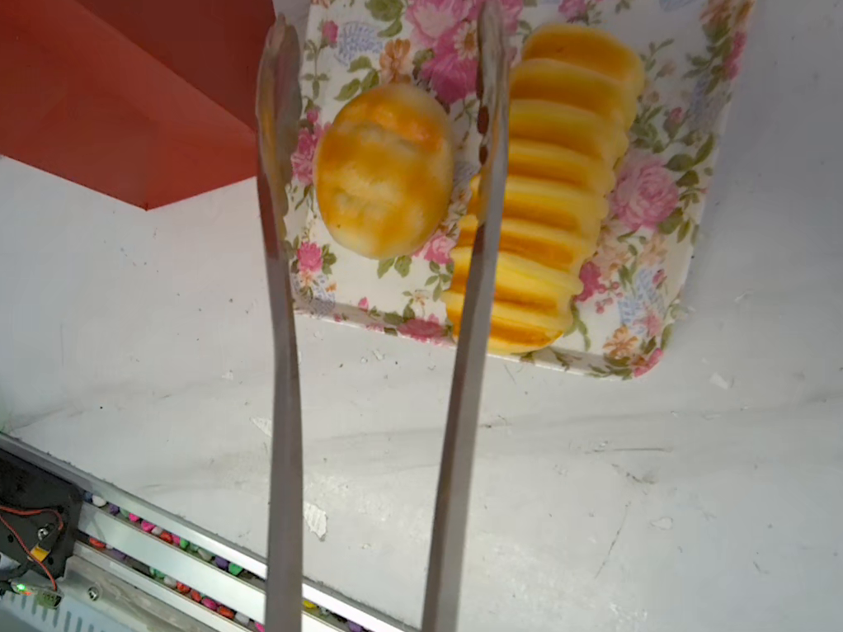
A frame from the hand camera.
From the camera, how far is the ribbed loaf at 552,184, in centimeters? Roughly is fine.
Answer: 25 centimeters
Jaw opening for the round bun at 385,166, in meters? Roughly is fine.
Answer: 0.07 meters
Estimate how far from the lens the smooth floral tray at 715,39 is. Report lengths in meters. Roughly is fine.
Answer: 0.26 meters
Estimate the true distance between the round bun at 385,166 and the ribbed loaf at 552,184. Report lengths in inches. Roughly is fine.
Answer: 3 inches
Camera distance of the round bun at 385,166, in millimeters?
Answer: 270 millimeters
